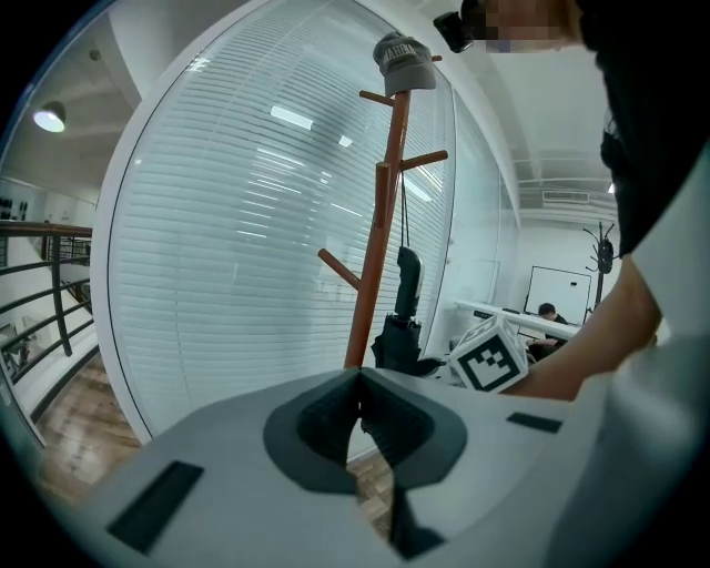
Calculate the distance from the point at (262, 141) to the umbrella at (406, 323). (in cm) 46.4
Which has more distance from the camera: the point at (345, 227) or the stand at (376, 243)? point at (345, 227)
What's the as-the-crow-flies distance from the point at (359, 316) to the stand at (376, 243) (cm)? 11.7
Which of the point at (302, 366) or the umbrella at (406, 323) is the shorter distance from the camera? umbrella at (406, 323)
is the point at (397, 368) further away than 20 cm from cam yes
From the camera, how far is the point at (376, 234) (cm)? 24.9
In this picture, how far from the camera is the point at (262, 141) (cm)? 26.6
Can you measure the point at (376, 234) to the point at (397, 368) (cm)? 22.2
